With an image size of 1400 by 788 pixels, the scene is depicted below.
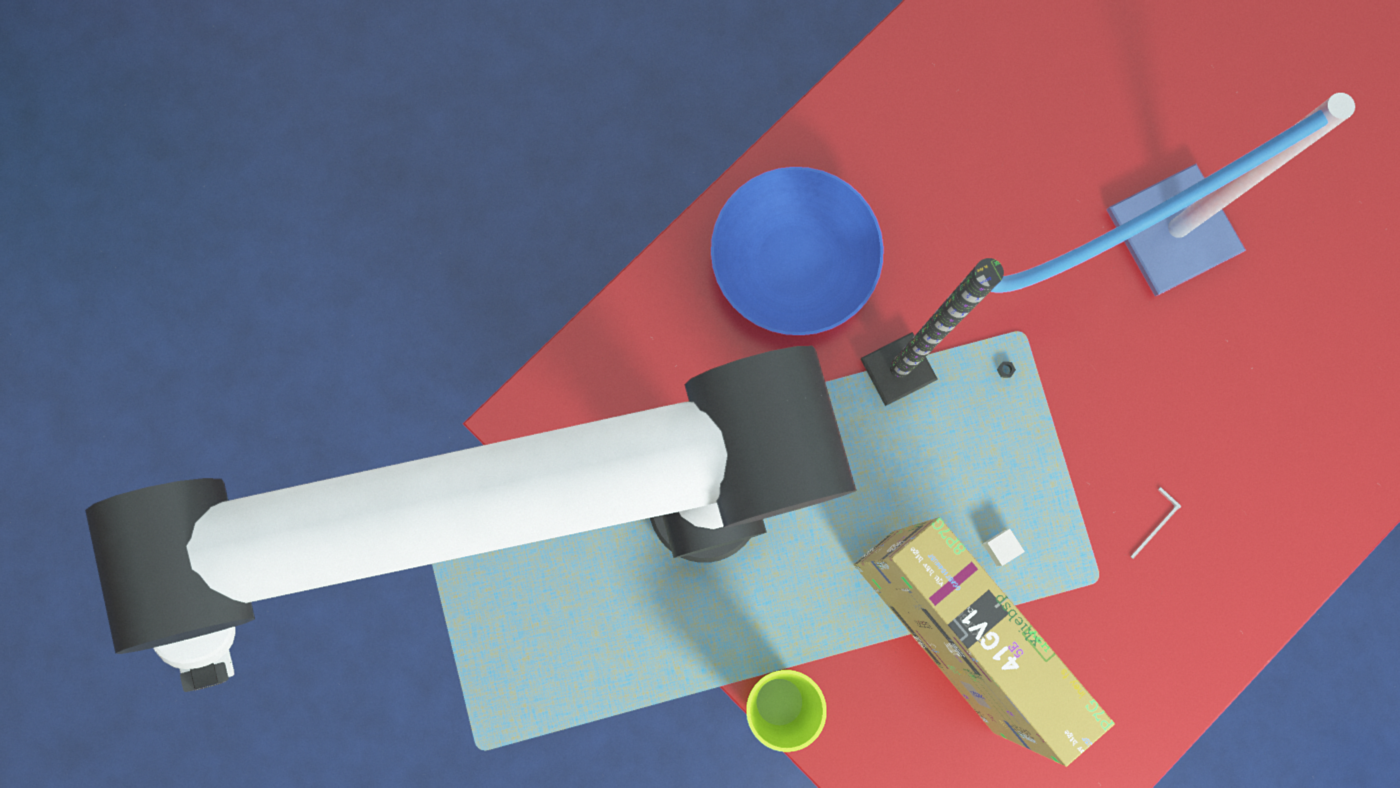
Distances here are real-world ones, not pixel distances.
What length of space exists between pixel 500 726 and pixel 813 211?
2.046 feet

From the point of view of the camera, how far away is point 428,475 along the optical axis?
34.06 inches

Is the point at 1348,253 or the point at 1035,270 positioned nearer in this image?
the point at 1035,270

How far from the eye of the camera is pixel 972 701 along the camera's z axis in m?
1.366

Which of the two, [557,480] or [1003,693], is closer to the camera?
[557,480]

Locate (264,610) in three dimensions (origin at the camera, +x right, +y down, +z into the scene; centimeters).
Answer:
(-69.7, 34.7, 221.7)

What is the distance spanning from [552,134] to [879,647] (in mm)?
1230

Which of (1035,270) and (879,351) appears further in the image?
(879,351)

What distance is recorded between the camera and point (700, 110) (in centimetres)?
234.0

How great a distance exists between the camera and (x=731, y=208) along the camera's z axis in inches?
56.67

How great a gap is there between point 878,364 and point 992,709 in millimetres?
370

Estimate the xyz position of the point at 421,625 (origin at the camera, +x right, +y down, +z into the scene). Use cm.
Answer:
(-44.6, 37.0, 221.5)

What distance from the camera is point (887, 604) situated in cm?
140.9

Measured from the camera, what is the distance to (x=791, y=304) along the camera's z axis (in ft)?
4.788

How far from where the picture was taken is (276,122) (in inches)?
91.82

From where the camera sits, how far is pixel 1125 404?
57.17 inches

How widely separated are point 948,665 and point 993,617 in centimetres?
19.9
